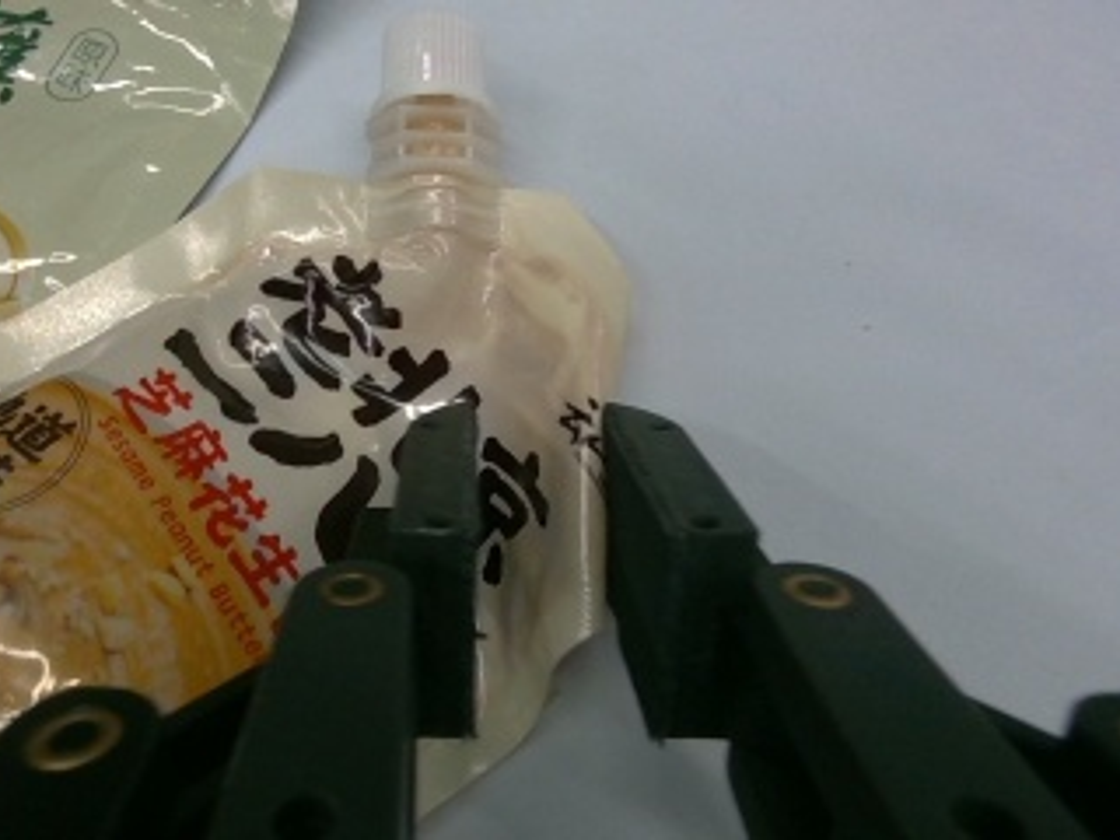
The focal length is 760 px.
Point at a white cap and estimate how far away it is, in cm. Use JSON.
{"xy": [432, 50], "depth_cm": 11.4}
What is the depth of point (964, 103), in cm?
14.4
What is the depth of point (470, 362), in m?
0.095
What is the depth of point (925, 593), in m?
0.108
